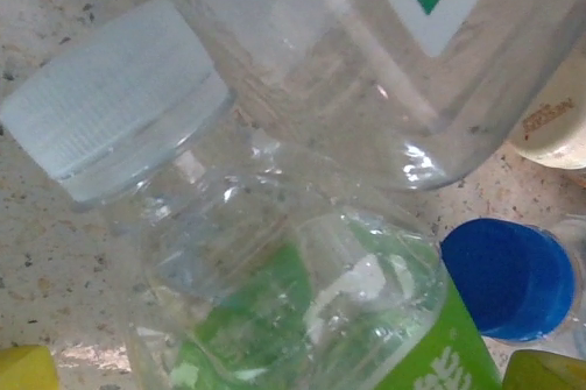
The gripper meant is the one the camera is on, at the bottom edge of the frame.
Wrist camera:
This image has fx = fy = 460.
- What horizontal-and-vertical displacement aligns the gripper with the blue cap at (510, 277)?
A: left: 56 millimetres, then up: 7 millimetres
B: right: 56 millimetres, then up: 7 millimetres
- B
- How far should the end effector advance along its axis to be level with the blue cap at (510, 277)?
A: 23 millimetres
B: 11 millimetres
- A
